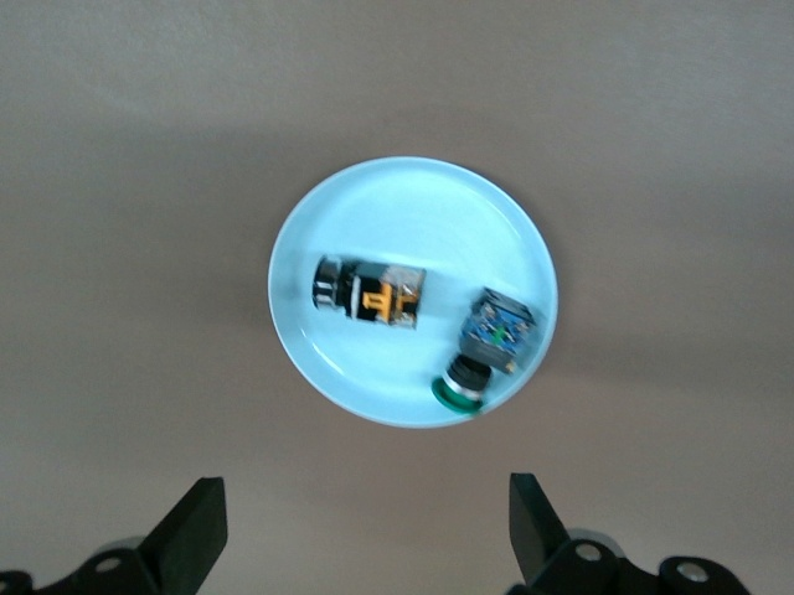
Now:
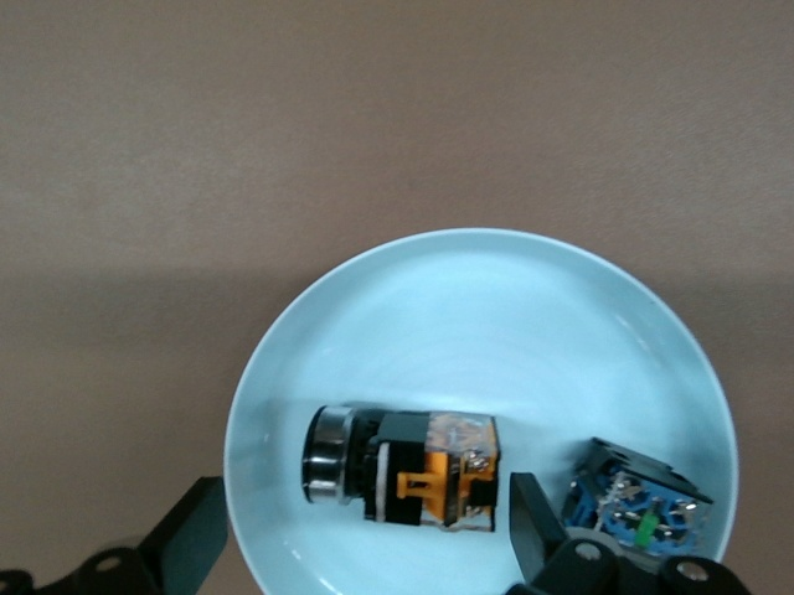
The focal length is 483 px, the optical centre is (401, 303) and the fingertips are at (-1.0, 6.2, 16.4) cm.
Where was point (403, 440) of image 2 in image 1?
[367, 276]
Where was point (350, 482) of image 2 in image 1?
[338, 297]
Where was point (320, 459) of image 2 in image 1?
[323, 285]
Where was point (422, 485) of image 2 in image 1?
[377, 301]
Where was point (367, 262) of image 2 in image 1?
[355, 172]
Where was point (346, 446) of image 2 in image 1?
[337, 278]
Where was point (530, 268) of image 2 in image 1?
[454, 183]
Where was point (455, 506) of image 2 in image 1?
[394, 313]
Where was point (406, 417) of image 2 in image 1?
[373, 265]
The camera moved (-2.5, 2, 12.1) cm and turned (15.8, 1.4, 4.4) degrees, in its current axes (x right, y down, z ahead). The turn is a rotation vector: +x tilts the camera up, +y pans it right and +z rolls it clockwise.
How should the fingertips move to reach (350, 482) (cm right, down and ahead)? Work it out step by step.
Match in image 1: (338, 297)
Lens distortion: small
Corrected for the turn = (338, 297) rotated by (-15.8, -1.4, -4.4) degrees = (328, 439)
Parallax in y = 439 - 482 = -43 px
Pixels from centre = 439 - 303 = 136 px
Depth = (focal length * move down - pixels from centre * move ahead) / parallax = (483 * 2 - 136 * 12.1) / (-43) = (966 - 1645.6) / (-43) = -679.6 / (-43) = 15.8 cm
Right of the camera = (x - centre x) * depth / focal length = (350 - 401) * 15.8 / 483 = -1.7 cm
Down from the camera = (y - centre y) * depth / focal length = (482 - 303) * 15.8 / 483 = 5.9 cm
Offset = (right, down, depth) - fingertips = (-1.7, 5.9, 15.8) - (-1.0, 6.2, 16.4) = (-0.7, -0.3, -0.6) cm
Would closing now pinch that exact spot? yes
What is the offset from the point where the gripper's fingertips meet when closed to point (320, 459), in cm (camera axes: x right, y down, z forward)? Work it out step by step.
Match in image 1: (323, 285)
Lens distortion: small
Corrected for the turn = (323, 285) rotated by (-15.8, -1.4, -4.4) degrees = (312, 427)
Parallax in y = 427 - 459 = -32 px
Pixels from centre = 427 - 303 = 124 px
Depth = (focal length * move down - pixels from centre * move ahead) / parallax = (483 * 2 - 124 * 12.1) / (-32) = (966 - 1500.4) / (-32) = -534.4 / (-32) = 16.7 cm
Right of the camera = (x - centre x) * depth / focal length = (320 - 401) * 16.7 / 483 = -2.8 cm
Down from the camera = (y - centre y) * depth / focal length = (459 - 303) * 16.7 / 483 = 5.4 cm
Offset = (right, down, depth) - fingertips = (-2.8, 5.4, 16.7) - (-1.0, 6.2, 16.4) = (-1.8, -0.8, 0.3) cm
Would closing now pinch that exact spot? yes
